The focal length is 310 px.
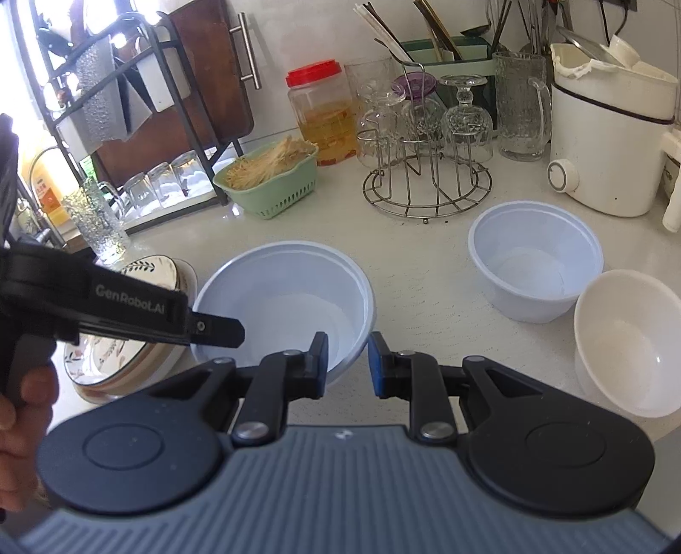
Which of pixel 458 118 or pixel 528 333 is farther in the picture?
pixel 458 118

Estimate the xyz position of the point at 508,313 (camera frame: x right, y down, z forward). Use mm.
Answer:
(131, 41, 225)

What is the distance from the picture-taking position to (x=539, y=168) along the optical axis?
372mm

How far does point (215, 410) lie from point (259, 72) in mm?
583

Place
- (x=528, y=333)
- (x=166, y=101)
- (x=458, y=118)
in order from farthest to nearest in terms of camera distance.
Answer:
(x=166, y=101)
(x=458, y=118)
(x=528, y=333)

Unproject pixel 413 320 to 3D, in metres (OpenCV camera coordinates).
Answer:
(0.057, 0.049, 0.253)

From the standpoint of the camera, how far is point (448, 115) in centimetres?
35.2

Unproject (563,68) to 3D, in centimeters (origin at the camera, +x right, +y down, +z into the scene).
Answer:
(23.5, -20.7, 22.8)

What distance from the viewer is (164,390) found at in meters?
0.07

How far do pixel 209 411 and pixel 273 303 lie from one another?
0.14m

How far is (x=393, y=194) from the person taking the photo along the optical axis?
39.2 centimetres

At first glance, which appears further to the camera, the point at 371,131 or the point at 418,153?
the point at 418,153

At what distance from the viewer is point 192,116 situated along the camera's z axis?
0.47 meters

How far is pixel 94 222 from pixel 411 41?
645 millimetres

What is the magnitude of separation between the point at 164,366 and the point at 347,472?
25.2 cm

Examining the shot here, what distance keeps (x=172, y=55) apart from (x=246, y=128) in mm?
191

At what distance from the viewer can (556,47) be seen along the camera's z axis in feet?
0.80

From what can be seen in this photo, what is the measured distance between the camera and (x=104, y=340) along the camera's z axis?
0.28 m

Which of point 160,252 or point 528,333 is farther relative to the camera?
point 160,252

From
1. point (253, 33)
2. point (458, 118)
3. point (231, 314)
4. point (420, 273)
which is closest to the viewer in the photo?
point (231, 314)

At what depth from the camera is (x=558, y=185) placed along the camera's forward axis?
302 millimetres

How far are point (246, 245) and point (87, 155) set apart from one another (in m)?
0.40

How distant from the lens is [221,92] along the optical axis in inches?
18.07
